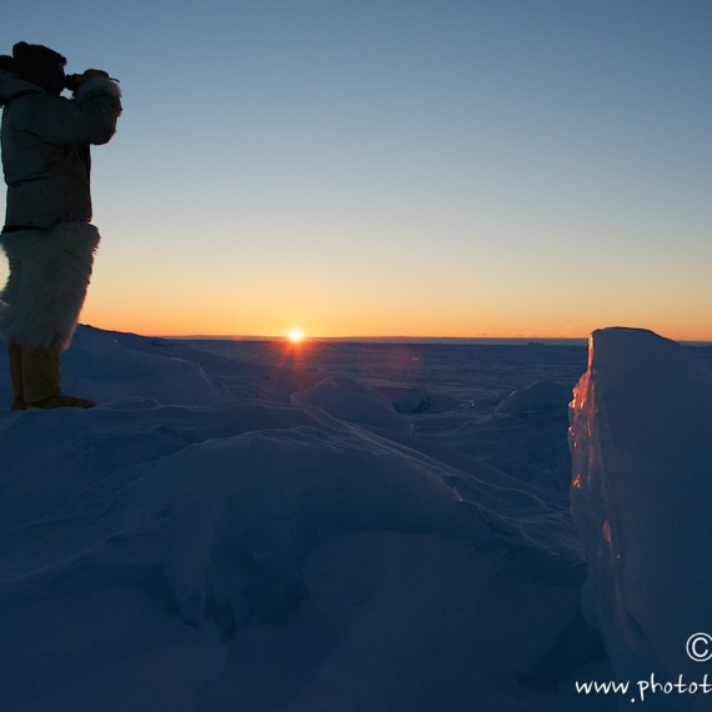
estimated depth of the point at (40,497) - 10.6 feet
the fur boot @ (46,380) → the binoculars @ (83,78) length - 4.6 feet
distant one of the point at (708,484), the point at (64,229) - the point at (64,229)
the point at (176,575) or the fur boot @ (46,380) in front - the point at (176,575)
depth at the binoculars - 14.0 feet
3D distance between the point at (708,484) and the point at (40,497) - 7.3 feet
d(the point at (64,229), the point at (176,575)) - 6.7 feet
